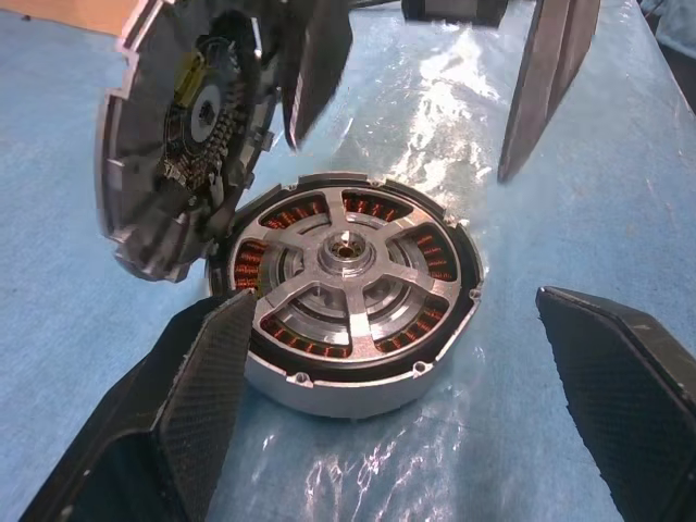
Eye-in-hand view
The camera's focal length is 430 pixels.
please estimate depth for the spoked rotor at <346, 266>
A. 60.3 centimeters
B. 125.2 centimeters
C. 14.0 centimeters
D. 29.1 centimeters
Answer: C
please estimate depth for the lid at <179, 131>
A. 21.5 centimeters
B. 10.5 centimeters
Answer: B
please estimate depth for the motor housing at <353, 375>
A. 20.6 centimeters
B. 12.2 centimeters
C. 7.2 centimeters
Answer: B
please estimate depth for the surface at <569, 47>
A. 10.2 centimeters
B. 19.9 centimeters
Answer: A
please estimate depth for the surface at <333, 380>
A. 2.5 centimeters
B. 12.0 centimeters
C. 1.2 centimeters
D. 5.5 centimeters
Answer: B
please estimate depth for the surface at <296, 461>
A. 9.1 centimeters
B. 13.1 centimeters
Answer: B
